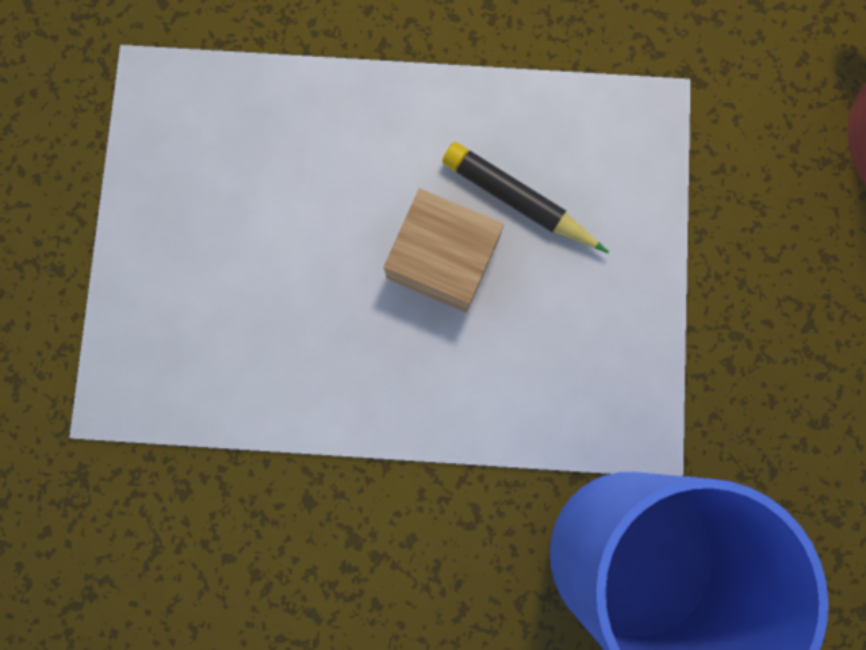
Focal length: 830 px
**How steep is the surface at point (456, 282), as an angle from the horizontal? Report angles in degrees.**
0 deg

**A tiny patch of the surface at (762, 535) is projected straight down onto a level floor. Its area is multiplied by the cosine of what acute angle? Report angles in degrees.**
90 deg

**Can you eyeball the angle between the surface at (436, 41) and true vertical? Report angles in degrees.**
90 deg

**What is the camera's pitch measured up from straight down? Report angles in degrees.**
9 deg

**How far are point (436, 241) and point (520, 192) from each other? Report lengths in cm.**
5 centimetres

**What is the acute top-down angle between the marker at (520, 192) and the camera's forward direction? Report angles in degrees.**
56 deg

